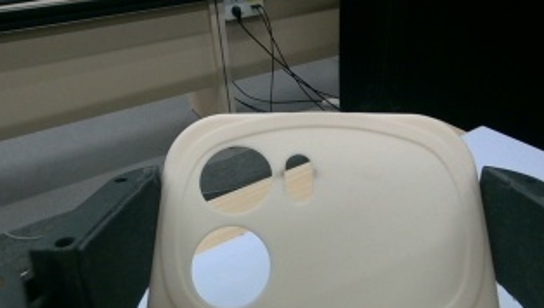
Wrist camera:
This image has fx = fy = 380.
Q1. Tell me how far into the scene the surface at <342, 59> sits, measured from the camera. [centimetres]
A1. Somewhere near 134.0 cm.

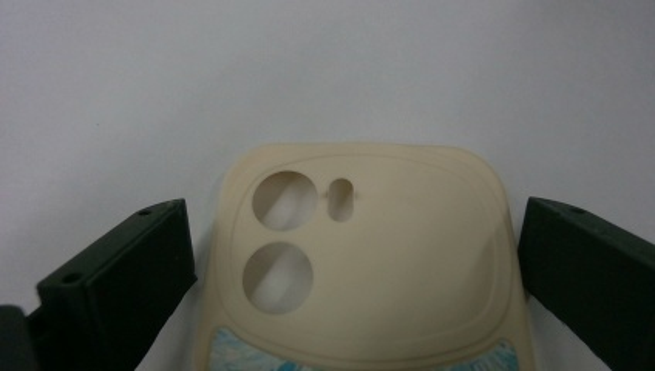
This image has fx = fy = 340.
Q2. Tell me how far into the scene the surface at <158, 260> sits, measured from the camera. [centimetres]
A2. Somewhere near 7.3 cm.

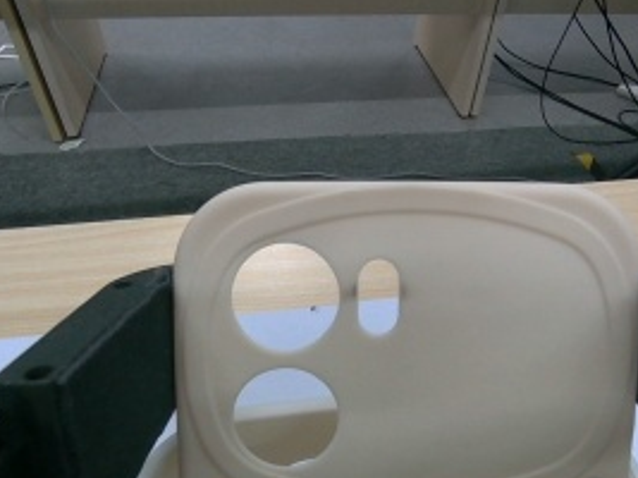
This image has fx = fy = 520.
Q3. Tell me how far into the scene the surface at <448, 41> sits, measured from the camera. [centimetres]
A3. Somewhere near 167.2 cm.

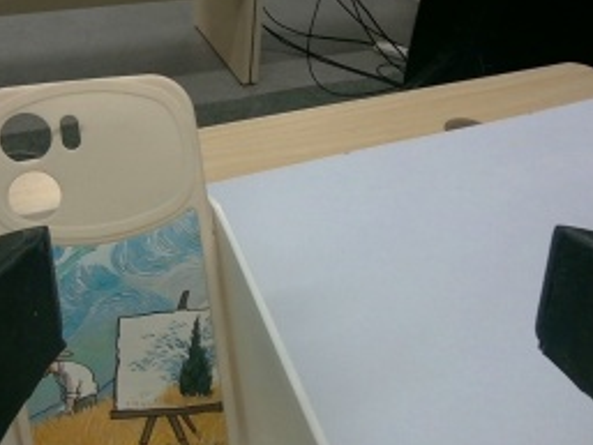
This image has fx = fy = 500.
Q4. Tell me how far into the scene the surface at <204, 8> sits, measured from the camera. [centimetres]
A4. Somewhere near 189.8 cm.

